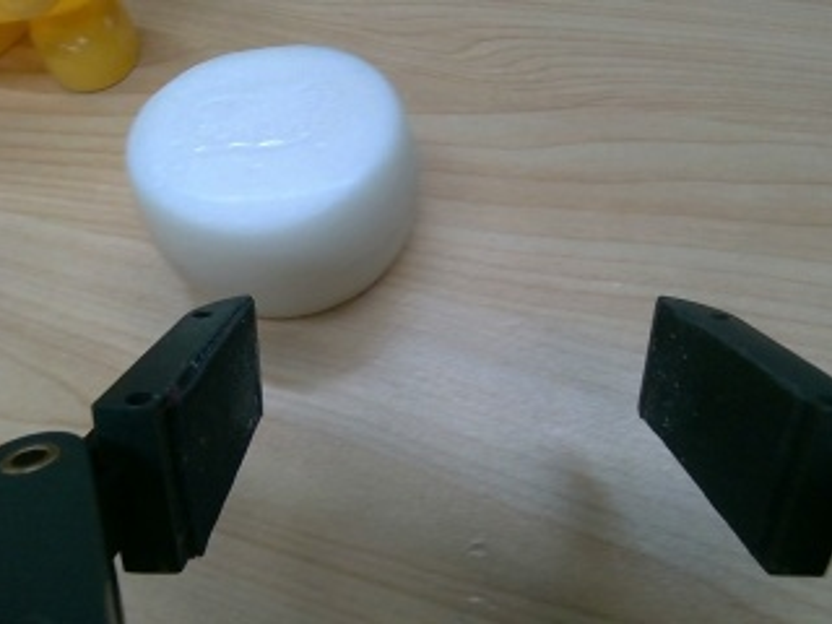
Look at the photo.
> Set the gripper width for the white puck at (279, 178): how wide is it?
0.058 meters.
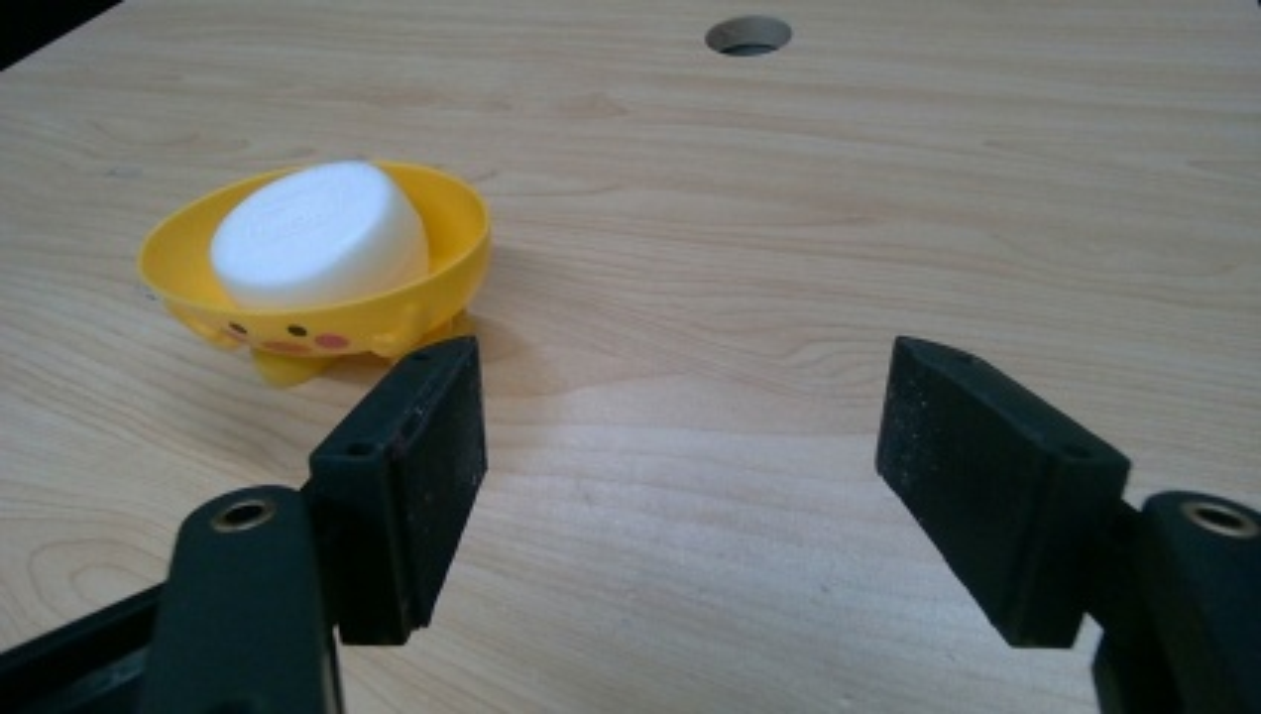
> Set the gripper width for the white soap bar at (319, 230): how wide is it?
0.063 meters.
